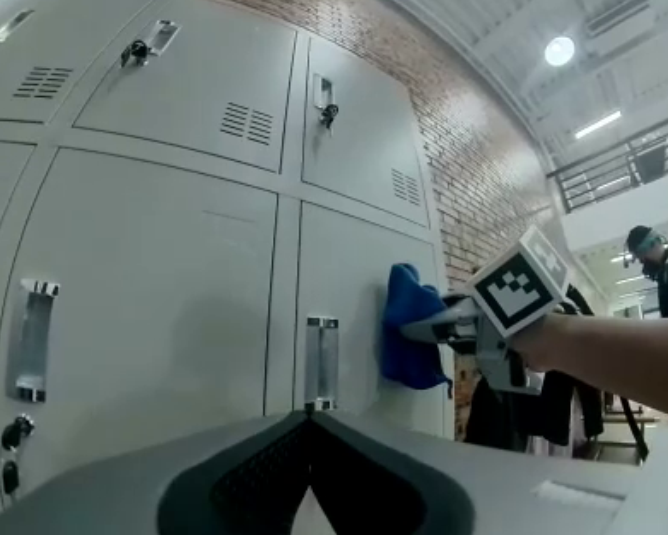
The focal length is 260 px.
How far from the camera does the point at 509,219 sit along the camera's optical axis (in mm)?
2159

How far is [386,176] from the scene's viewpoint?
1.455 ft

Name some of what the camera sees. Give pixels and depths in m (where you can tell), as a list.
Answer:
- person (665, 276)
- cloth (402, 298): 0.313 m

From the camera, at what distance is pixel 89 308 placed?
17.0 centimetres

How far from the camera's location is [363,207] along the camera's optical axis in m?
0.39

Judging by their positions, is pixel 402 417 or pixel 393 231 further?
pixel 393 231

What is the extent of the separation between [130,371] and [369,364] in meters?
0.27

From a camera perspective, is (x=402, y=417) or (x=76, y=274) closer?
(x=76, y=274)

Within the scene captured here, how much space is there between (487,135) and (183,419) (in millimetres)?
3455

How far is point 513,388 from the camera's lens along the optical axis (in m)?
0.23

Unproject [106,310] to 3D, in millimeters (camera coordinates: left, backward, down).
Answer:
(202, -179, 35)

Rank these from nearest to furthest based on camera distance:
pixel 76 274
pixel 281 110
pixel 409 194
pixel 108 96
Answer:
pixel 76 274, pixel 108 96, pixel 281 110, pixel 409 194

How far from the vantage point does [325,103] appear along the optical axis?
0.42 meters

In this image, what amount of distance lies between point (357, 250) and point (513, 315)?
206mm

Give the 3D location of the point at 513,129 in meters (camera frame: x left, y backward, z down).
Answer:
(-2.875, -3.501, -2.239)

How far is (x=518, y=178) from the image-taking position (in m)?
2.76

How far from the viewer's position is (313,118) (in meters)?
0.39

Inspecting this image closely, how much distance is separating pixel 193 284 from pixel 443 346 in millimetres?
375
